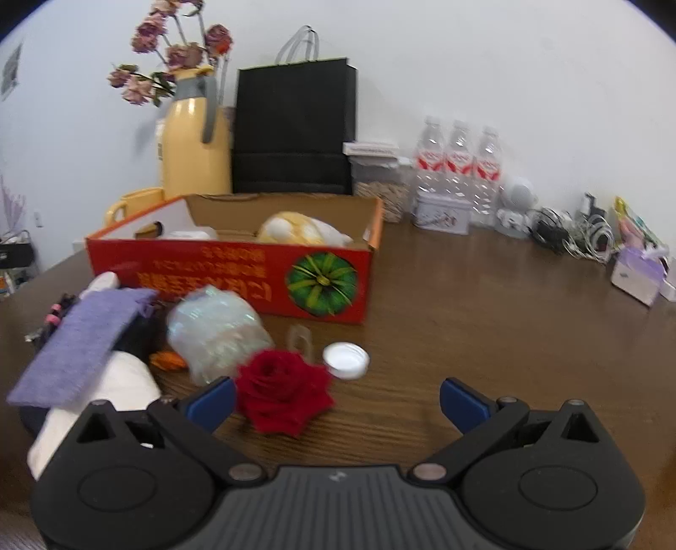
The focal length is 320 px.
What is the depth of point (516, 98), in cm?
50.0
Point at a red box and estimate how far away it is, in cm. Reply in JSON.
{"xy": [322, 283], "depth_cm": 25.7}
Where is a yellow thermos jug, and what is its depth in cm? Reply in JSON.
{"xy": [195, 136], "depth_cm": 46.0}
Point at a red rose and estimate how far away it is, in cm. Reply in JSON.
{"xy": [280, 390], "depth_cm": 16.4}
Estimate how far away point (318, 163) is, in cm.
57.6
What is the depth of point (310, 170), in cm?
58.5
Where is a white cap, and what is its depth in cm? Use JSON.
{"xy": [346, 359], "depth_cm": 22.2}
